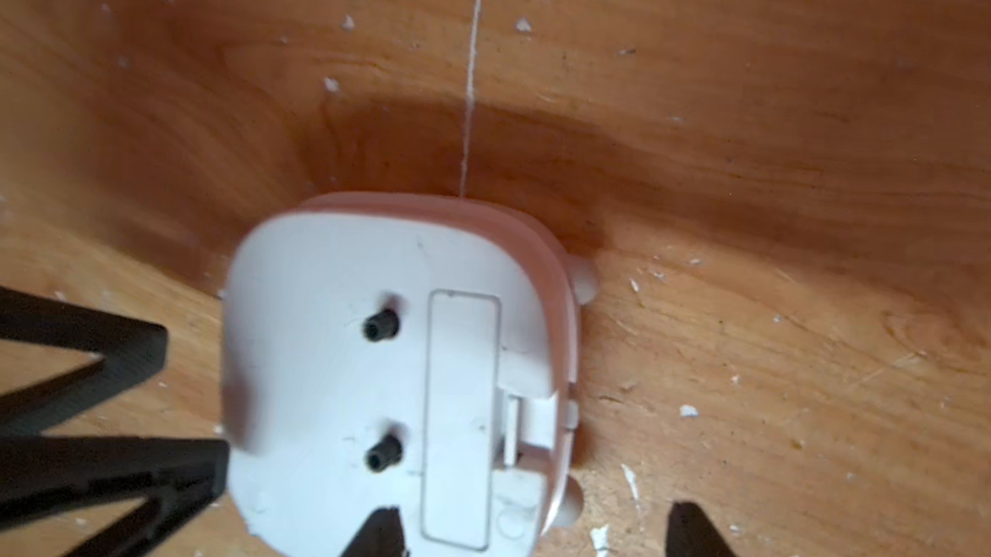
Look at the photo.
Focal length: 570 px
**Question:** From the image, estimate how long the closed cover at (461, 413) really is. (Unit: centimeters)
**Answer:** 5.9

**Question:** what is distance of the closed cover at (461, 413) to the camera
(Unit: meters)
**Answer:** 0.136

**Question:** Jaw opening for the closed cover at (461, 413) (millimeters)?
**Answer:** 18

